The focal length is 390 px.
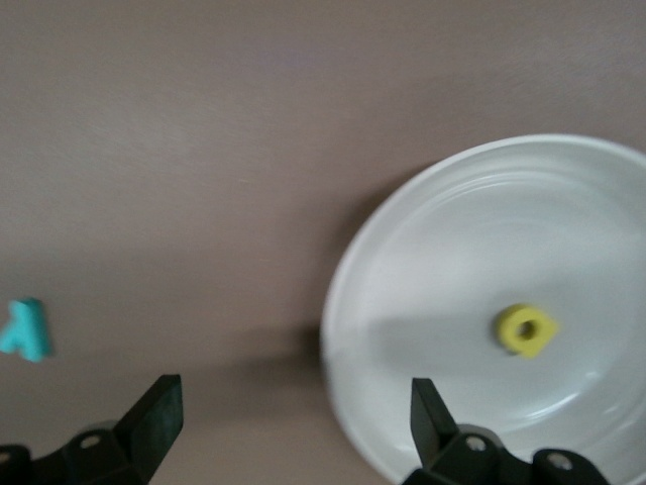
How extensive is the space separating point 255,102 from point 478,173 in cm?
11.6

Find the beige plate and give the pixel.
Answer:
(454,263)

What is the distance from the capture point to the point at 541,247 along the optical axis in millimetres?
202

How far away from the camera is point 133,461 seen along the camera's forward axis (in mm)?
112

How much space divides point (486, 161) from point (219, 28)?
0.476 ft

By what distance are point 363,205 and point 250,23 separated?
0.348ft

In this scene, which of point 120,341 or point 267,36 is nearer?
point 267,36

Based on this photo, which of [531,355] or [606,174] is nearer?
[606,174]

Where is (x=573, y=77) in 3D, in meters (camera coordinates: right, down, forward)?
(0.123, -0.082, 0.191)

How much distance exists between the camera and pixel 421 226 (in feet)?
0.650

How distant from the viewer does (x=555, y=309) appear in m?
0.208

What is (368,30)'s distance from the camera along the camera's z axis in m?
0.190

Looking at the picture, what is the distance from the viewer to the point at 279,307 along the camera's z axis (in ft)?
0.709

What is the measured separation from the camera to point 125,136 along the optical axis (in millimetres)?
202

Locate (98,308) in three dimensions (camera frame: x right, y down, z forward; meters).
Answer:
(-0.128, 0.036, 0.219)

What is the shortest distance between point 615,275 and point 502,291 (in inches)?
2.30

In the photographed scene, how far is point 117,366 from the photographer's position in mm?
225

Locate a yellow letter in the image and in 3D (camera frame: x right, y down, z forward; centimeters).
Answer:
[525, 329], at (10.8, 4.6, 21.0)
